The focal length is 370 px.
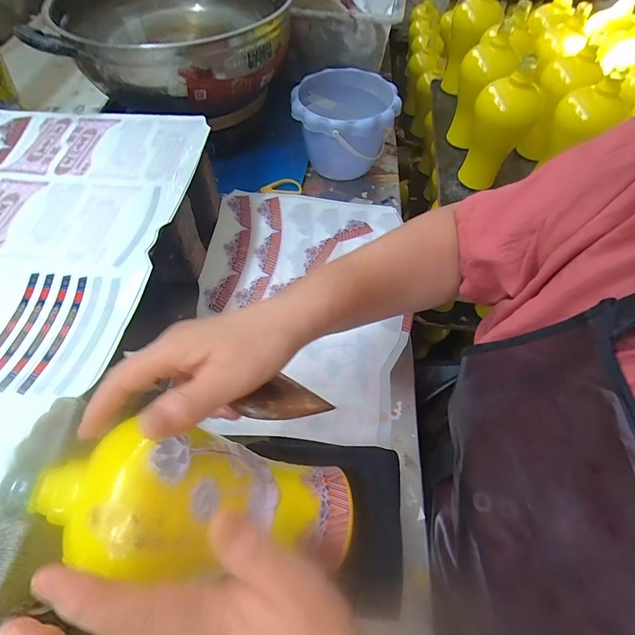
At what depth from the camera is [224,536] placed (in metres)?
0.18

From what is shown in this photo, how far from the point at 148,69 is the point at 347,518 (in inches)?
20.87

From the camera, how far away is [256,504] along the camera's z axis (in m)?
0.23

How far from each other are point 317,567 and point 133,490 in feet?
0.35

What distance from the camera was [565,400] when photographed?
0.674ft

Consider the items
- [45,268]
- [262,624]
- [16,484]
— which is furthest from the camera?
[45,268]

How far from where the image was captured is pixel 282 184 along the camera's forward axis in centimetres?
57.5

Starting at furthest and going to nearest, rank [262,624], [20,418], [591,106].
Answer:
[591,106]
[20,418]
[262,624]

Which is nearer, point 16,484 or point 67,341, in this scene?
point 16,484

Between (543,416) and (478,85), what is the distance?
2.234 ft

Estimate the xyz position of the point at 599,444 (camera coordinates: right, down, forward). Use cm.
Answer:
(14.6, 6.6, 19.0)

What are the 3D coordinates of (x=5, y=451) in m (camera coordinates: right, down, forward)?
(-0.219, 0.094, 0.259)

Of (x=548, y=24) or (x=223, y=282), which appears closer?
(x=223, y=282)

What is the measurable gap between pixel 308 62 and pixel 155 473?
806 millimetres

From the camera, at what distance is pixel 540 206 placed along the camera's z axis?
0.25 m

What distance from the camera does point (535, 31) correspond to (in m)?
0.77

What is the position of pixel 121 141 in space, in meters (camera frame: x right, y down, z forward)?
(-0.231, -0.207, 0.433)

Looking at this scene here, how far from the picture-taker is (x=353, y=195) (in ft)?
1.93

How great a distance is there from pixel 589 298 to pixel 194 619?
0.26 meters

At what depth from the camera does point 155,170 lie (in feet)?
1.33

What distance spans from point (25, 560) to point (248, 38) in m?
0.57

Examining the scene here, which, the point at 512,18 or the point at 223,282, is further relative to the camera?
the point at 512,18

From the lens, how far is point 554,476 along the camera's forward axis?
8.26 inches
